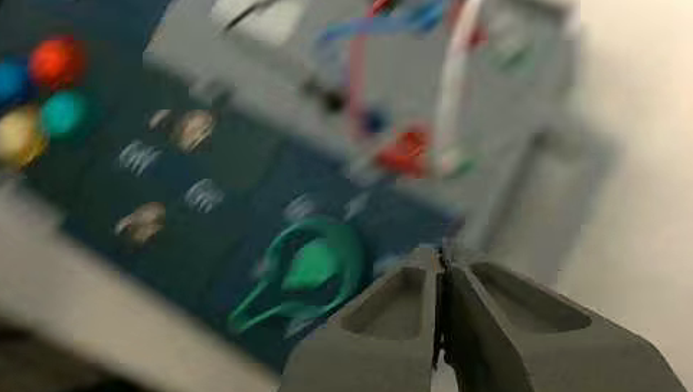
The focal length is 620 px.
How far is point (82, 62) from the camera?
1.201 ft

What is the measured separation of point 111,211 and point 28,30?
132 millimetres

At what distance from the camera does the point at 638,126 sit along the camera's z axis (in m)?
0.347

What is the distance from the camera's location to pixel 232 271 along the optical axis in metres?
0.319

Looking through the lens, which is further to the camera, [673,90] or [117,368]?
[117,368]

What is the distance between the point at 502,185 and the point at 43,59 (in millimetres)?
268

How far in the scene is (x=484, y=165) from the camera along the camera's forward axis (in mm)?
285

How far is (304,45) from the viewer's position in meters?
0.322

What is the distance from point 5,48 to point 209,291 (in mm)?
207

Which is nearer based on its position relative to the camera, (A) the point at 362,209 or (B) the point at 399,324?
(B) the point at 399,324

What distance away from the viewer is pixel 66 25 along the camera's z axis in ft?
1.228

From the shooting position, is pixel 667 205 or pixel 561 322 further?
pixel 667 205

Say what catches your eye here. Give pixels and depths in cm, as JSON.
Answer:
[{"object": "box", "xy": [229, 126], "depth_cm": 33.0}]

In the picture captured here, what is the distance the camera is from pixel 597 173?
34.1 cm

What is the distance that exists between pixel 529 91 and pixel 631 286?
0.137 metres

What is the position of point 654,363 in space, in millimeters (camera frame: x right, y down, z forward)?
(40, 22, 77)

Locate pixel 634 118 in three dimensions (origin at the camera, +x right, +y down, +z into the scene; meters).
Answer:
(0.172, -0.046, 0.349)

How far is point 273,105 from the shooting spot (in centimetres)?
32.4
